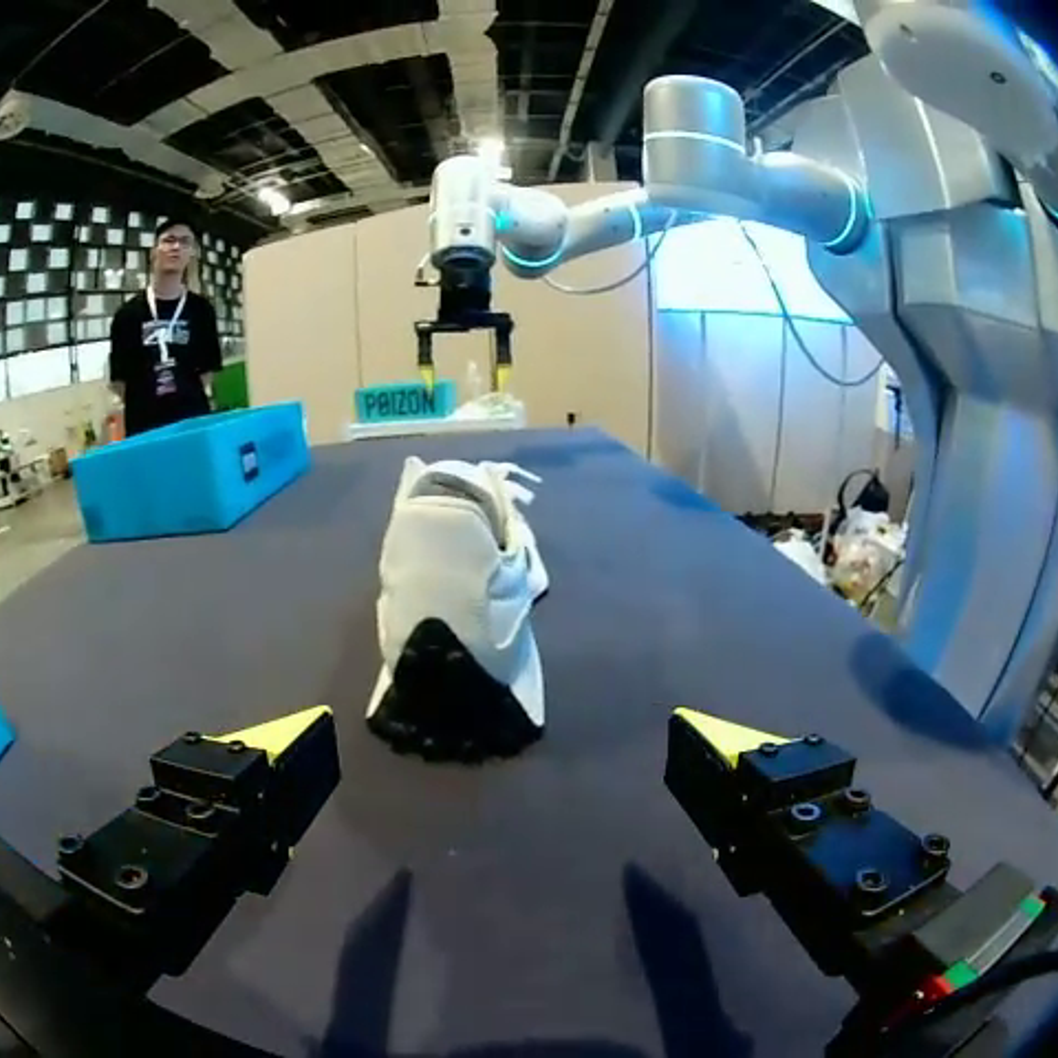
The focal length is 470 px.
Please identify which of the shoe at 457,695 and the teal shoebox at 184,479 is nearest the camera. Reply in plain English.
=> When the shoe at 457,695 and the teal shoebox at 184,479 are compared by distance to the camera, the closer is the shoe.
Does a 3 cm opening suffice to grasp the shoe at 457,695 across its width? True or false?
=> false
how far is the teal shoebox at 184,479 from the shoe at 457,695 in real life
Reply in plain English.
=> The real-world distance between the shoe at 457,695 and the teal shoebox at 184,479 is approximately 52.7 cm.
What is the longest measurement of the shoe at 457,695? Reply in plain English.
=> A ruler laid along the shoe at 457,695 would read about 14.6 cm.
